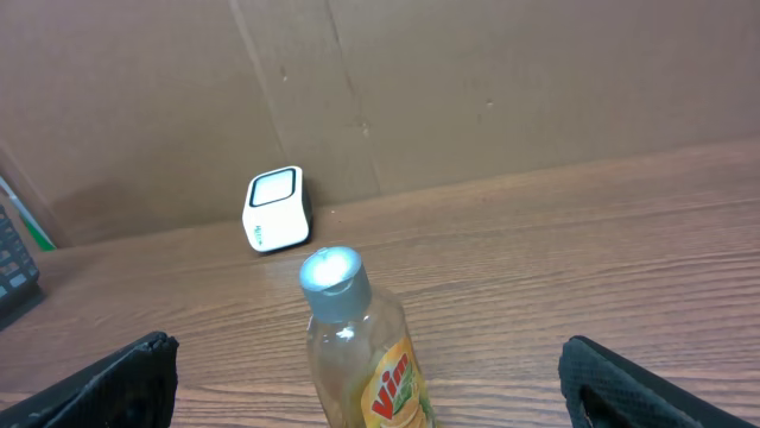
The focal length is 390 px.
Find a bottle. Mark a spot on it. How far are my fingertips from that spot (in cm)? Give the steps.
Where the fingertips would meet: pixel (375, 354), depth ≈ 9.5 cm
Bottle: pixel (362, 360), depth ≈ 18.6 cm
Ahead = object depth − fingertip depth = 18.6 − 9.5 = 9.1 cm
Right of the fingertips ≈ -0.7 cm
Down from the fingertips ≈ 3.7 cm
Total distance = √(ahead² + right² + down²) = √(9.1² + (-0.7)² + 3.7²) = 9.8 cm
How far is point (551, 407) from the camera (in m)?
0.260
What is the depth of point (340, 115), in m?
0.605
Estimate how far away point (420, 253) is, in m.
0.464
